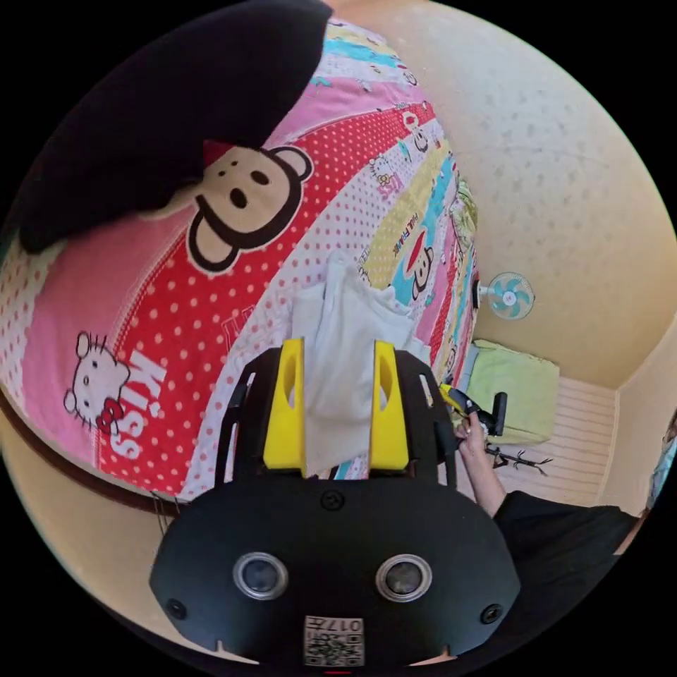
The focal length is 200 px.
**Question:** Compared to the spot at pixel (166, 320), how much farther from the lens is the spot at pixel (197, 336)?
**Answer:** About 24 mm

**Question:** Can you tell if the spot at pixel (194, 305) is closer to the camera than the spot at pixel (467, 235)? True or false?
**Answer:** True

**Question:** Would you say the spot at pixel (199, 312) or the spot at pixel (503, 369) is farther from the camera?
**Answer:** The spot at pixel (503, 369)

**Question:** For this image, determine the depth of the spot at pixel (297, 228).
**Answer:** About 216 mm

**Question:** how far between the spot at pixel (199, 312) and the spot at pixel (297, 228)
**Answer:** About 148 mm

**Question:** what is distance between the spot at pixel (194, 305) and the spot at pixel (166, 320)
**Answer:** About 30 mm

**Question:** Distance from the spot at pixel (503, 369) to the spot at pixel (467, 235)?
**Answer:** About 1617 mm

